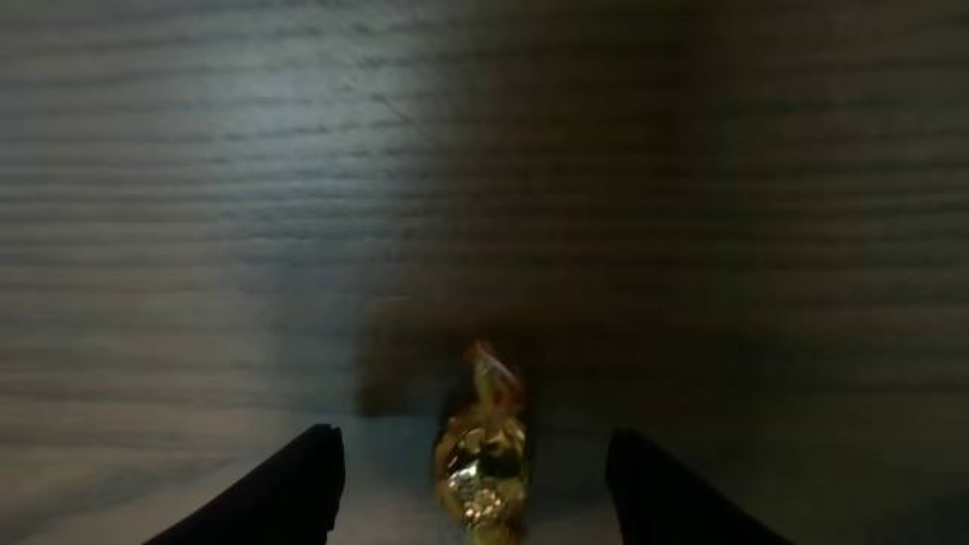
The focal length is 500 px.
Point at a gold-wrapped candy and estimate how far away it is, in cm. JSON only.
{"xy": [479, 448], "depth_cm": 9.5}
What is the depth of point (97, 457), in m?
0.11
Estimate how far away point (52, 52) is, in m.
0.09
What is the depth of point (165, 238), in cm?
9.8
